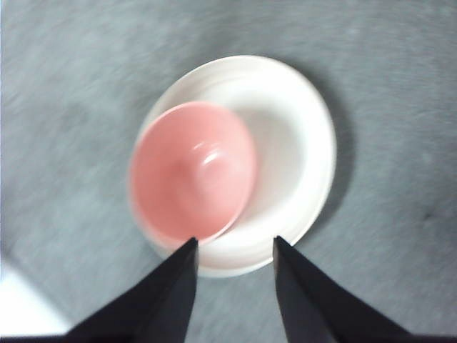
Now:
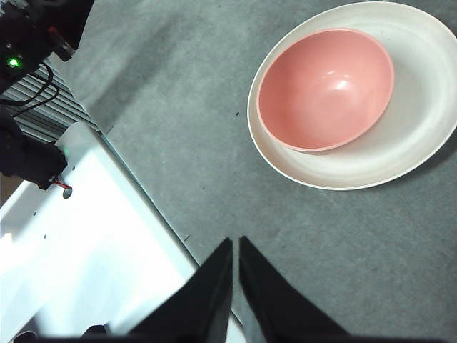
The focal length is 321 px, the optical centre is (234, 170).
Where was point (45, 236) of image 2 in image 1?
out of view
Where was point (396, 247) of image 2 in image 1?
hidden
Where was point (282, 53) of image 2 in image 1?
[143, 140]
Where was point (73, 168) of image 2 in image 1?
out of view
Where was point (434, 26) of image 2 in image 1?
[284, 71]
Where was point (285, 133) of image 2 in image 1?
[173, 220]
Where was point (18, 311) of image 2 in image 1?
out of view
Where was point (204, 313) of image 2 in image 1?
on the gripper
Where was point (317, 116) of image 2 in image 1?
[205, 188]
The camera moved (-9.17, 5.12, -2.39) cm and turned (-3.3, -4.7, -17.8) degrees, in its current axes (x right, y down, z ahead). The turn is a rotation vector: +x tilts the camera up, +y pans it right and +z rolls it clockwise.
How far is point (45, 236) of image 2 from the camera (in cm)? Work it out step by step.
Match in image 1: out of view, so can't triangulate
Depth ~ 47.3 cm
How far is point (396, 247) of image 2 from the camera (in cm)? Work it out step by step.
Match in image 1: hidden, so can't triangulate
Depth ~ 27.3 cm
